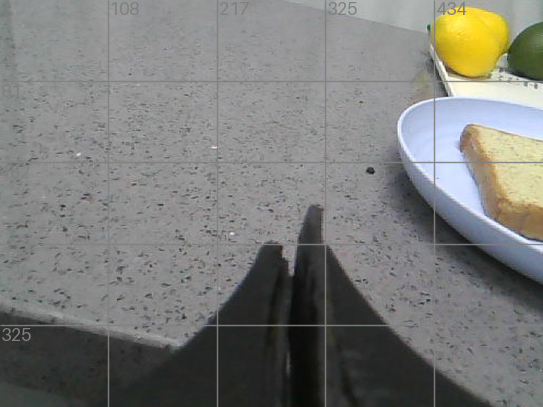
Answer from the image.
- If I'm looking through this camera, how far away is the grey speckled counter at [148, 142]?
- ~31.6 cm.
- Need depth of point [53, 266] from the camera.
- ~21.7 cm.
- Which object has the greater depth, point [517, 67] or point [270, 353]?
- Point [517, 67].
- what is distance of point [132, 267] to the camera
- ~22.3 cm.
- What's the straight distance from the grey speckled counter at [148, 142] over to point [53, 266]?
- ~11.6 cm.
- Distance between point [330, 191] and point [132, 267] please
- ~12.3 cm.
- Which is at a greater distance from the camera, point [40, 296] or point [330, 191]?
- Point [330, 191].
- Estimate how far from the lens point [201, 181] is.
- ~28.8 cm.
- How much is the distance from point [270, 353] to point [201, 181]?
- ~21.7 cm.
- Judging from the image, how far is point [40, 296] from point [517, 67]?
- ~55.2 cm.
